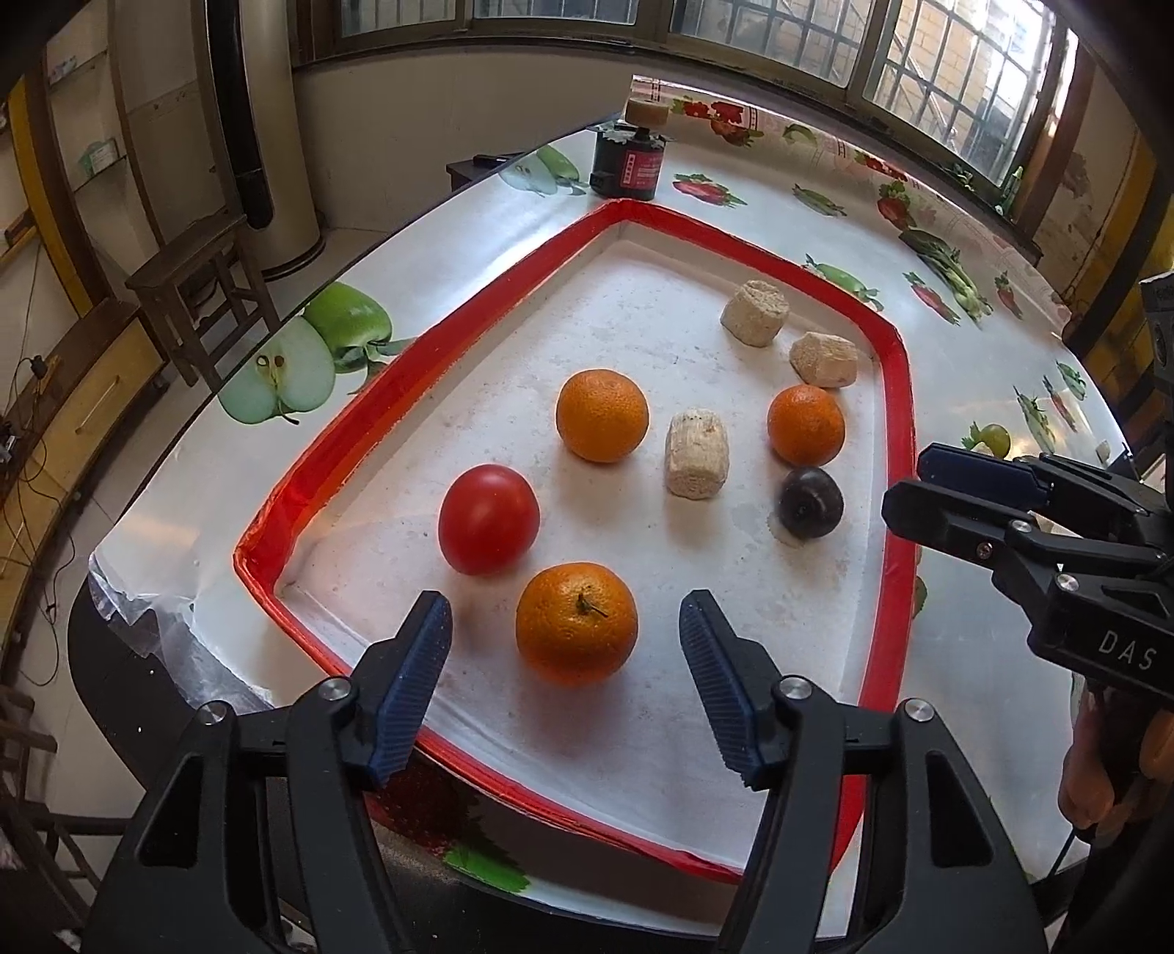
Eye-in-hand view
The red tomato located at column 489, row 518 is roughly 30 mm across.
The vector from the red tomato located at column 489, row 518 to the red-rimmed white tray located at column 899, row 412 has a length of 212 mm.
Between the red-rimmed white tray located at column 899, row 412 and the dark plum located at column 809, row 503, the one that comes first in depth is the dark plum.
